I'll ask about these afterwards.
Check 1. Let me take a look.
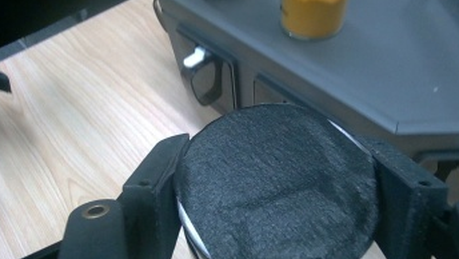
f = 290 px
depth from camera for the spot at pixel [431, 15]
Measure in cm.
Looks like 28.0 cm.
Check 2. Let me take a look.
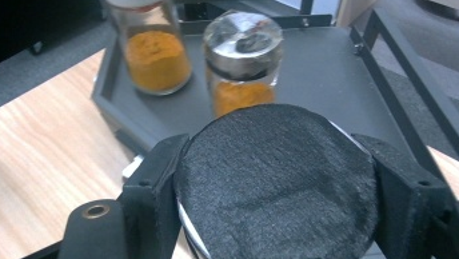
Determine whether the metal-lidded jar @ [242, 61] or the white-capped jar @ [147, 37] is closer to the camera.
That's the metal-lidded jar.
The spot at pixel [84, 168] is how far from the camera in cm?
42.0 cm, roughly.
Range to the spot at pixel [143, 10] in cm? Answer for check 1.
Roughly 57.3 cm from the viewpoint.
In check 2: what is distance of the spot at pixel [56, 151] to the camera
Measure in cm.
44.2 cm or so.
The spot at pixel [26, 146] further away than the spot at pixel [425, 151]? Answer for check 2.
yes
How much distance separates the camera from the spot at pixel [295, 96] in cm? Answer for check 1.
About 23.2 cm from the camera.
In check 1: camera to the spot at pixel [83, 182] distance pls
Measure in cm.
I'd say 34.1 cm.
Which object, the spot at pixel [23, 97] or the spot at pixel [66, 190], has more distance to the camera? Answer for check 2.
I think the spot at pixel [23, 97].
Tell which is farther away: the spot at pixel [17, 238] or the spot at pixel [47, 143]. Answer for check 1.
Probably the spot at pixel [47, 143].
